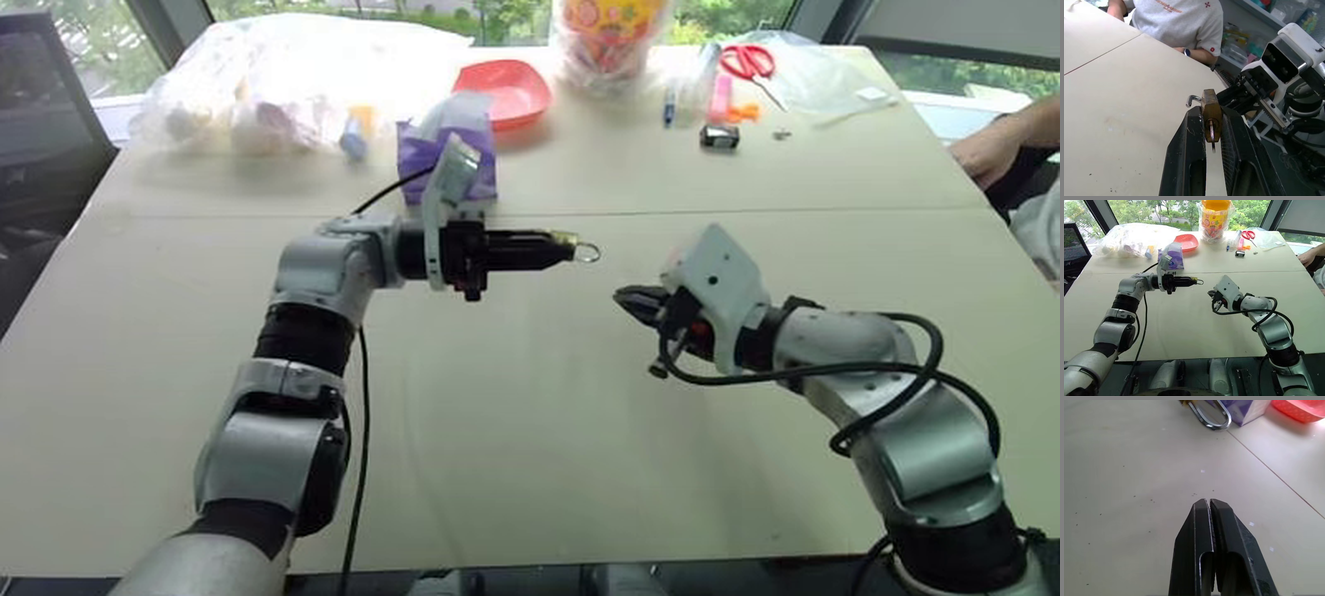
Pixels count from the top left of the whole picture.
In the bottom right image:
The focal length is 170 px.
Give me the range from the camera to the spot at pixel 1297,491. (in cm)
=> Close to 24.8 centimetres.
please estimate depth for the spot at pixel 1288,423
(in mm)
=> Roughly 350 millimetres.
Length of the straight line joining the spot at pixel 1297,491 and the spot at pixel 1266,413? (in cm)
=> Around 19.7 centimetres.
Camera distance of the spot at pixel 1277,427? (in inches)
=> It's roughly 13.1 inches from the lens.
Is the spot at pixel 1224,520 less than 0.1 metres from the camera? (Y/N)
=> Y
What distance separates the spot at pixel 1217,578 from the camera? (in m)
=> Roughly 0.065 metres.
